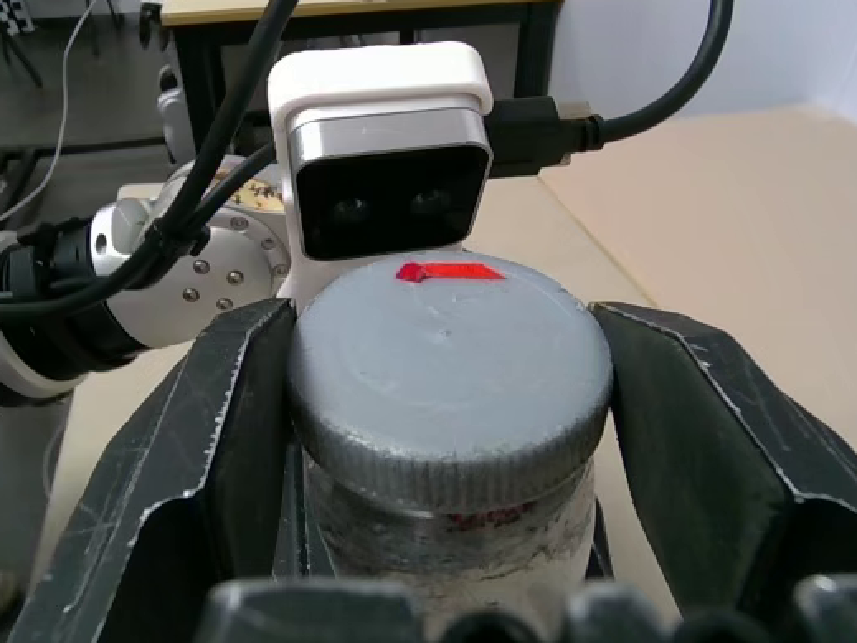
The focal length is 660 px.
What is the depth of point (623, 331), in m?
0.09
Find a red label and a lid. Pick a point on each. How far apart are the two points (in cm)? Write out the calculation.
Red label: at (411, 273), depth ≈ 10.9 cm
Lid: at (453, 374), depth ≈ 8.6 cm
Gap in the image plane ≈ 1.4 cm
Depth gap = 10.9 - 8.6 = 2.3 cm
Total distance = √(gap in the image plane² + depth gap²) = √(1.4² + 2.3²) = 2.7 cm
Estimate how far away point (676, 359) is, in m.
0.08
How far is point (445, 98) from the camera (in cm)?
13.9
